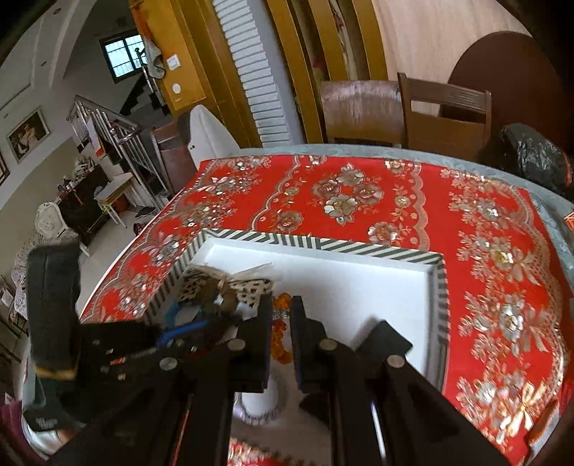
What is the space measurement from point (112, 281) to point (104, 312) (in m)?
0.08

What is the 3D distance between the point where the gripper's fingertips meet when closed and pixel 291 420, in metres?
0.13

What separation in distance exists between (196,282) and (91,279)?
2.46m

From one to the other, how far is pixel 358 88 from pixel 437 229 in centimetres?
72.5

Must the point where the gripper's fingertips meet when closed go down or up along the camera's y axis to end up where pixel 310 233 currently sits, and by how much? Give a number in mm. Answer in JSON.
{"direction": "up", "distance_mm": 53}

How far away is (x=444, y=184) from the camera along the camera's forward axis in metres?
0.31

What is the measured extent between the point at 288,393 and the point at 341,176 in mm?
369

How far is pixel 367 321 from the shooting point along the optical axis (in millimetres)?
203

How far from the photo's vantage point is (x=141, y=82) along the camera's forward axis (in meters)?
2.59

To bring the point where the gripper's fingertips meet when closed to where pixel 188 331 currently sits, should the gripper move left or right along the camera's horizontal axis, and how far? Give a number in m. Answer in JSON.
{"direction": "left", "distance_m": 0.073}

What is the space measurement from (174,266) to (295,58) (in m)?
0.96

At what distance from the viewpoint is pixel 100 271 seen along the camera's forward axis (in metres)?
1.79

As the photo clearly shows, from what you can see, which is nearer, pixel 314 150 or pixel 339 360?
pixel 339 360

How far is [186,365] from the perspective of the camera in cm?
6.7

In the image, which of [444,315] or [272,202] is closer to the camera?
[444,315]

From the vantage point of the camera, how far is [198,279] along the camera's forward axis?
0.913ft

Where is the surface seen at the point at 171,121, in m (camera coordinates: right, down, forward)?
(-0.527, -0.616, 0.874)

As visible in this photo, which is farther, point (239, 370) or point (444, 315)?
point (444, 315)

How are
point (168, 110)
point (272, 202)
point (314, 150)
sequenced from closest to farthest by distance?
point (272, 202)
point (314, 150)
point (168, 110)

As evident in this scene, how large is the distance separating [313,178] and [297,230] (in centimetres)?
14.6

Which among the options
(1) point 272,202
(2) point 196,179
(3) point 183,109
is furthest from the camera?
(3) point 183,109

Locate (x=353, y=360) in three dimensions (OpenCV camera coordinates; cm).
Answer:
(2.8, 4.1, 6.8)

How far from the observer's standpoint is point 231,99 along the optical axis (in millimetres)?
950

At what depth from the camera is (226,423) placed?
1.75 inches

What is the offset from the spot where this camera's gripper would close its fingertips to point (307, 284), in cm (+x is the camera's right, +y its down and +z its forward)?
(3.4, 0.9, 12.4)

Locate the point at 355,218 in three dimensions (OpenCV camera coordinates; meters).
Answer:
(0.117, -0.041, 0.312)

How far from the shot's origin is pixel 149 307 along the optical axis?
0.801 ft
